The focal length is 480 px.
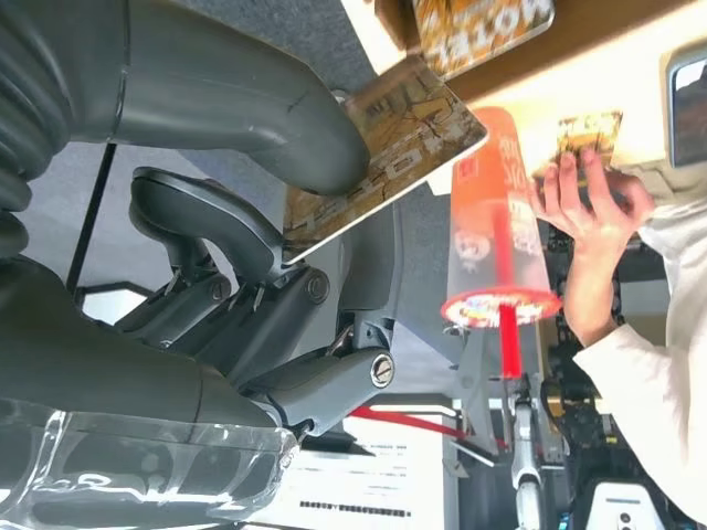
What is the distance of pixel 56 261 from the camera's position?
7.670 feet

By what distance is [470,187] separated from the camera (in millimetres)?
405

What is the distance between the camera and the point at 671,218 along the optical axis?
82.4 centimetres

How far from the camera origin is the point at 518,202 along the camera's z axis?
0.392 metres

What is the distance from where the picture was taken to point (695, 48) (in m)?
0.378

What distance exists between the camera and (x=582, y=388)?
1.895 m

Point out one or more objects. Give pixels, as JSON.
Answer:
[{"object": "small card", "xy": [587, 135]}, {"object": "room key", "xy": [387, 149]}]

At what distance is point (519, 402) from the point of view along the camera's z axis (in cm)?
194.0

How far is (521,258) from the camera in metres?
0.373
